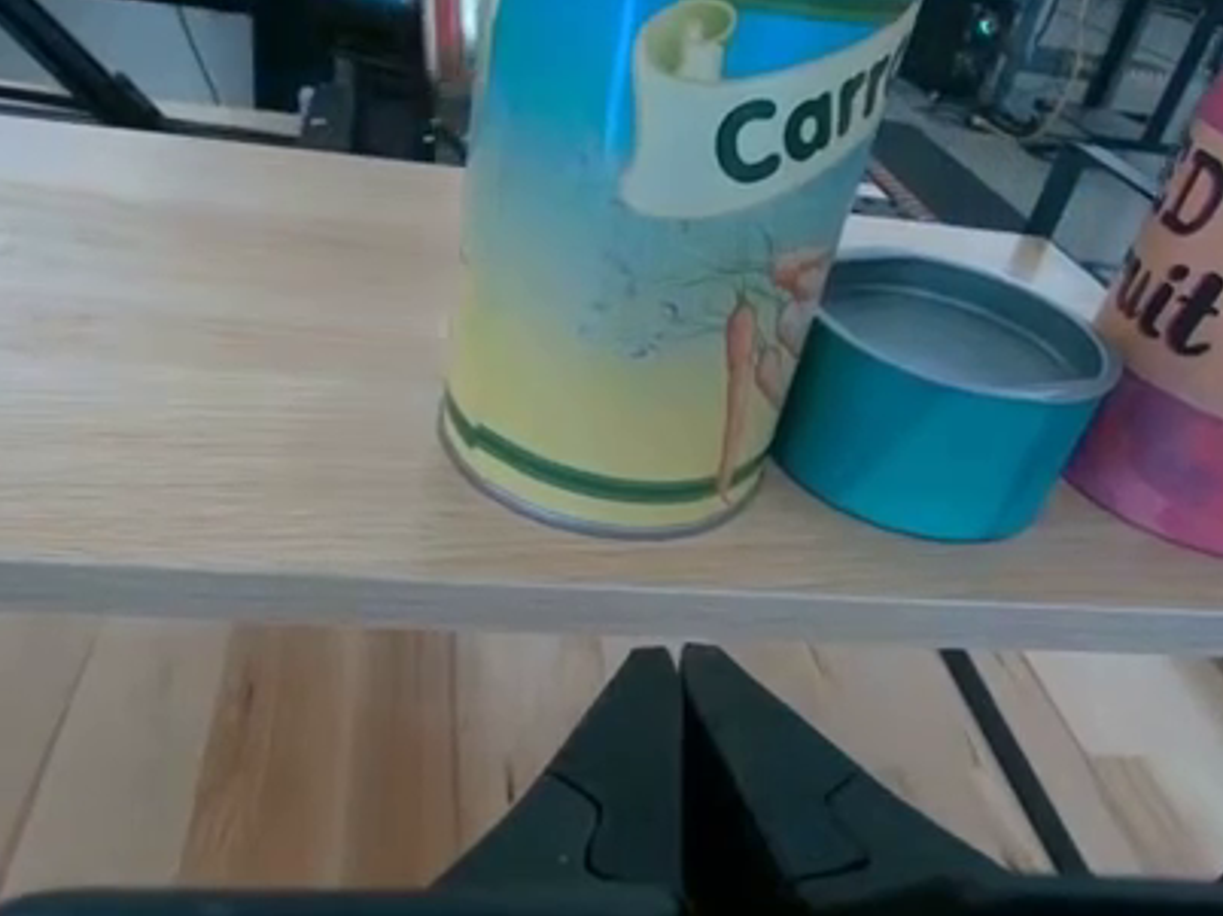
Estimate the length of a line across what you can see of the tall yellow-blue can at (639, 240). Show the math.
True span ≈ 6.2 cm
Endpoints: (462, 221), (828, 261)
Span in pixels = sqrt((828 - 462)^2 + (261 - 221)^2) = 368 px
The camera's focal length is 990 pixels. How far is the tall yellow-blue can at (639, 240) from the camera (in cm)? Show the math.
Distance = focal length * true span / span in pixels = 990 * 6.2 / 368 = 16.7 cm
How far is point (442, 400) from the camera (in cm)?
20.8
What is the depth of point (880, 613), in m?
0.18
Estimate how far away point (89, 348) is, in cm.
20.5
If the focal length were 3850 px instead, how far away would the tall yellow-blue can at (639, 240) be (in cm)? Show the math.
Distance = focal length * true span / span in pixels = 3850 * 6.2 / 368 = 64.9 cm
